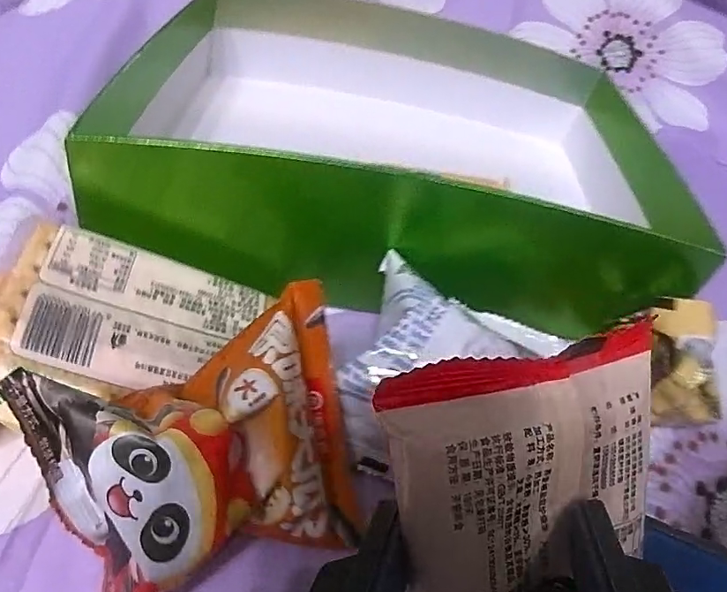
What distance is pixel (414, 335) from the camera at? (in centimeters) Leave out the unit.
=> 16.5
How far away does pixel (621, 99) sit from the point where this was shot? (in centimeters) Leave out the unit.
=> 31.0
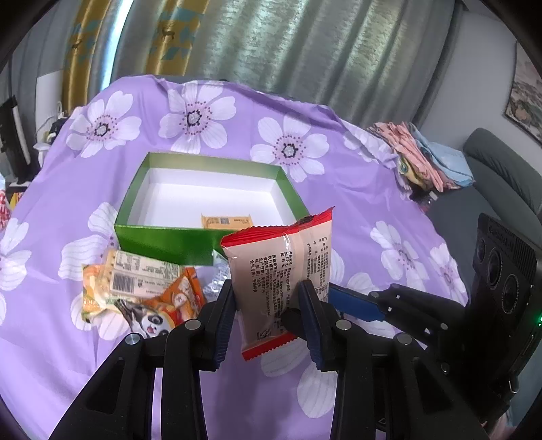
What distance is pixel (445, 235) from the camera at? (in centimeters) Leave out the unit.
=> 58.7
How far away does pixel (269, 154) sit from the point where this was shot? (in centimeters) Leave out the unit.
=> 59.4
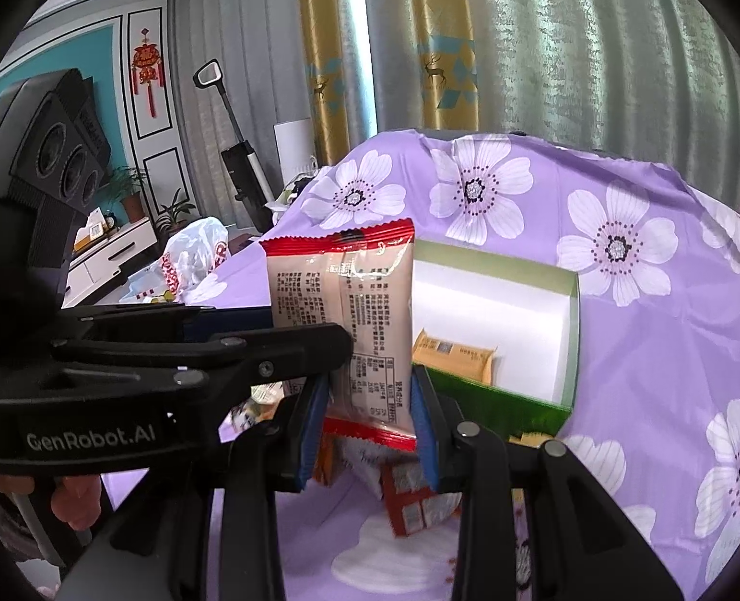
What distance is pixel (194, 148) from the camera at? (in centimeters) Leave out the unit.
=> 179.9
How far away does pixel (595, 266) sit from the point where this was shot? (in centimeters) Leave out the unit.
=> 39.6
